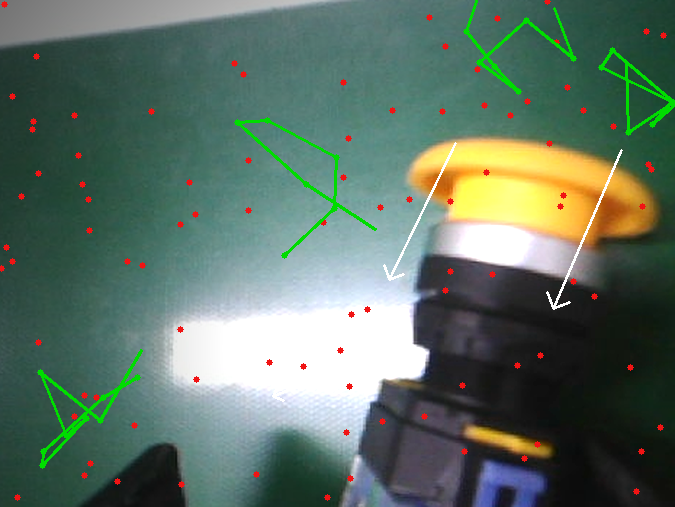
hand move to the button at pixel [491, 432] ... Right: 0.013m, then up: 0.022m, then back: 0.017m.
